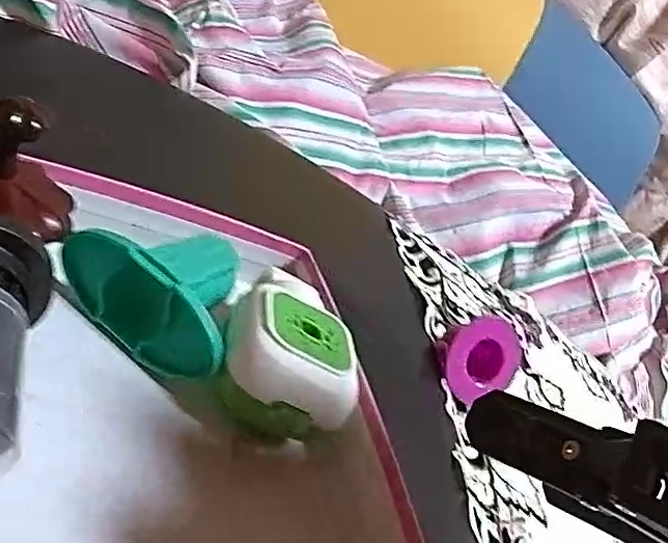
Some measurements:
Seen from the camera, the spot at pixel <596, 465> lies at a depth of 5.7 inches.
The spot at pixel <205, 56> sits 26.3 inches from the camera.
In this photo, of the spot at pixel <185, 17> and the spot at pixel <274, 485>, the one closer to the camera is the spot at pixel <274, 485>.
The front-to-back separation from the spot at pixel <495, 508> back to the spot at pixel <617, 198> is 35.4 inches.
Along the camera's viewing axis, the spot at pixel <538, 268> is 32.1 inches out.
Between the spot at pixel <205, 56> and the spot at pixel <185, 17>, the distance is 3.4 inches.
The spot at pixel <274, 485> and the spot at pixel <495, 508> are 6.1 inches apart.
